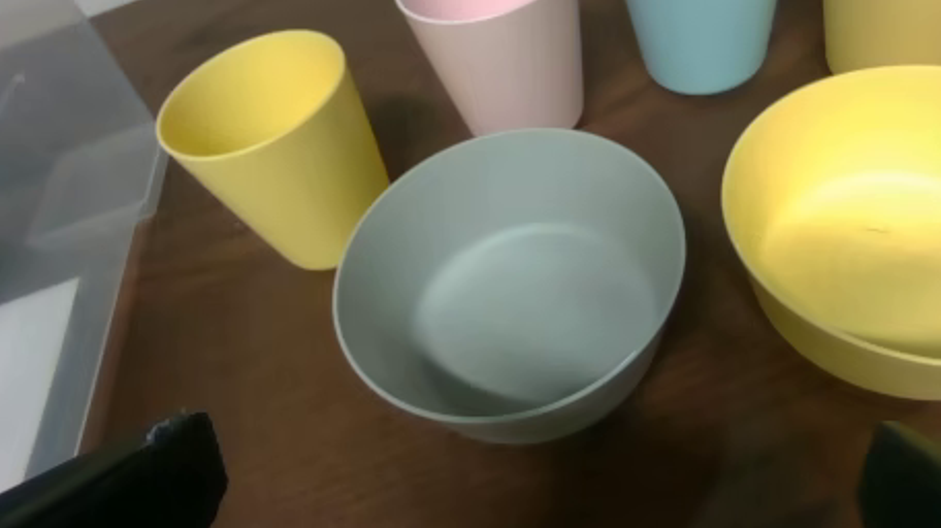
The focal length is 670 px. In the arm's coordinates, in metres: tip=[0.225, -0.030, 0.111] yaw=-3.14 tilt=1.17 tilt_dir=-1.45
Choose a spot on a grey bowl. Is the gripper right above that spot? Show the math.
Grey bowl: at (510, 271)
Going straight down, the gripper lands: below the image
Offset right in the image ≈ -0.041 m
Offset up in the image ≈ 0.132 m
Image right, in the arm's axes = (cos(yaw), sin(yaw)) = (cos(-3.14), sin(-3.14)) = (-1.000, -0.002)
Image up, in the arm's axes = (-sin(yaw), cos(yaw)) = (0.002, -1.000)
Move = offset right · image right + offset up · image up = -0.041 · (-1.000, -0.002) + 0.132 · (0.002, -1.000) = (0.041, -0.132) m
Target = tip + move = (0.225, -0.030) + (0.041, -0.132) = (0.266, -0.162) m
Distance to move = √(0.041² + (-0.132)²) = 0.138 m
Lined up (within 0.02 m)? 0.138 ≥ 0.02, so no
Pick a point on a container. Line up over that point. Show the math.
Container: at (21, 166)
Going straight down, the gripper lands: below the image
Offset right in the image ≈ -0.231 m
Offset up in the image ≈ 0.163 m
Image right, in the arm's axes = (cos(yaw), sin(yaw)) = (cos(-3.14), sin(-3.14)) = (-1.000, -0.002)
Image up, in the arm's axes = (-sin(yaw), cos(yaw)) = (0.002, -1.000)
Move = offset right · image right + offset up · image up = -0.231 · (-1.000, -0.002) + 0.163 · (0.002, -1.000) = (0.231, -0.163) m
Target = tip + move = (0.225, -0.030) + (0.231, -0.163) = (0.456, -0.193) m
Distance to move = √(0.231² + (-0.163)²) = 0.283 m
Lined up to begin with (within 0.02 m)? 0.283 ≥ 0.02, so no
